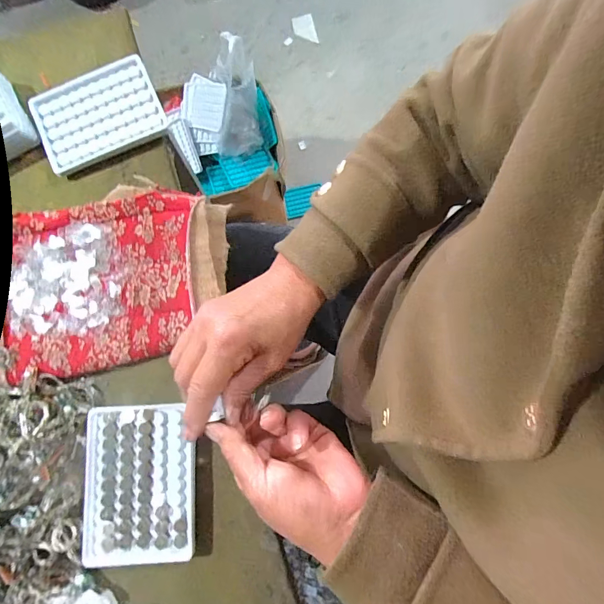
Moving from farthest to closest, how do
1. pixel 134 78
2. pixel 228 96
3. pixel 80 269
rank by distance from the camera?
pixel 228 96 → pixel 134 78 → pixel 80 269

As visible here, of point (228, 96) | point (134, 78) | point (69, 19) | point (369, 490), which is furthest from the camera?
point (69, 19)

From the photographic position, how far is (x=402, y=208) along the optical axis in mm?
287

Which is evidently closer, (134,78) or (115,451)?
(115,451)

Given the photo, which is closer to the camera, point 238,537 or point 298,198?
point 238,537

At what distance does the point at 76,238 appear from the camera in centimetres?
36.1

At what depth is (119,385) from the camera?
374 mm

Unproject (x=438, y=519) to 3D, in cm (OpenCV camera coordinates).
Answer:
(9.0, 14.4, 24.3)

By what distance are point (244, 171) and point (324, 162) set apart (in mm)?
398

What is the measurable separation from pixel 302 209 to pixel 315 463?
936 mm

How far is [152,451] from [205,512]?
2.90 inches

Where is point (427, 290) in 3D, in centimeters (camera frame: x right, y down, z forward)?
(8.9, -0.8, 26.1)

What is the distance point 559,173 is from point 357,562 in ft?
0.77

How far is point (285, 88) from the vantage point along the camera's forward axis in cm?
122.0

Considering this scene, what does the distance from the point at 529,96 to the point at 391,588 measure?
293 mm

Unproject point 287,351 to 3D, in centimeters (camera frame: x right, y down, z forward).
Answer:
(-1.1, 3.8, 27.7)

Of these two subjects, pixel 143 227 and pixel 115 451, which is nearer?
pixel 115 451

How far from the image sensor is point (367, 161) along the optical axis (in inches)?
11.25

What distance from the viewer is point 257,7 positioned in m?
1.34

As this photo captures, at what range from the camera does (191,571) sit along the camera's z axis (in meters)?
0.33

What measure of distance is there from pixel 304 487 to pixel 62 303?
285 millimetres

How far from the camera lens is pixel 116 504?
1.044 ft

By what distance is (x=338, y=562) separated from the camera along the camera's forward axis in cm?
22.4
